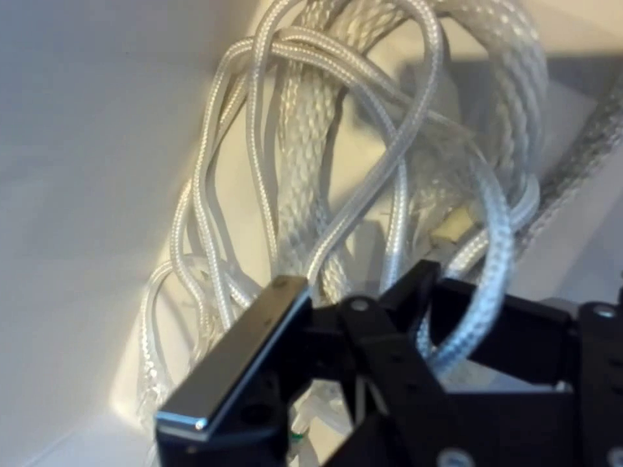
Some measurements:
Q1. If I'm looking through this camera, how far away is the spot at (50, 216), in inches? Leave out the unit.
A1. 8.1

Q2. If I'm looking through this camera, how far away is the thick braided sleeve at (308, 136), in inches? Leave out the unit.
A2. 8.3

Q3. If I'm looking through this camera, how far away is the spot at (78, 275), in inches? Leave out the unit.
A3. 9.3

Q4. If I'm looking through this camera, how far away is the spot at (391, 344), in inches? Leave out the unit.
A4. 4.0

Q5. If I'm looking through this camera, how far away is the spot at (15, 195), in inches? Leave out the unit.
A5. 7.4

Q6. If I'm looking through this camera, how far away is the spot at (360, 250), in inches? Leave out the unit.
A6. 8.7

